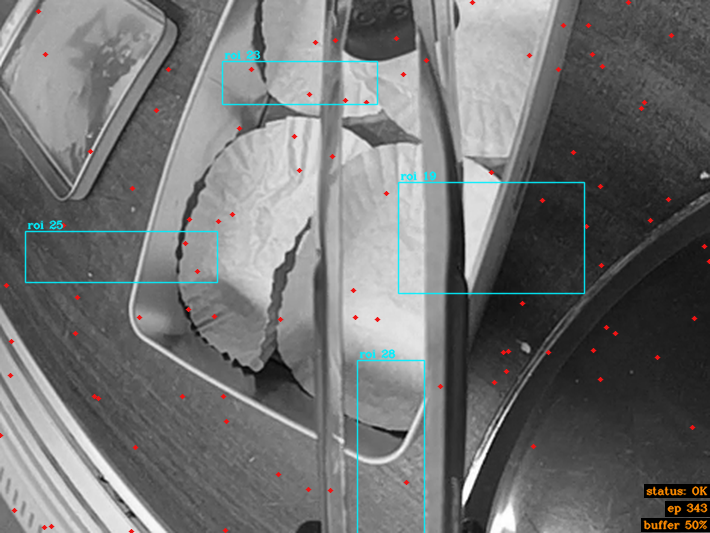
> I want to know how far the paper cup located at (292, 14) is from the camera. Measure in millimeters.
198 mm
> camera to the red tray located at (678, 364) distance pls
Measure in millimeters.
148 mm
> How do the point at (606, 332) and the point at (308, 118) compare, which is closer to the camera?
the point at (606, 332)
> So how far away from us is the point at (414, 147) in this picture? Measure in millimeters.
180 mm
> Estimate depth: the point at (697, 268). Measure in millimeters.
147 mm
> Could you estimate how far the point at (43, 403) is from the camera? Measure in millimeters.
277 mm
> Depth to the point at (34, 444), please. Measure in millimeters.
280 mm
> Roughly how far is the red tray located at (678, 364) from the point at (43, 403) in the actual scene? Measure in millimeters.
338 mm
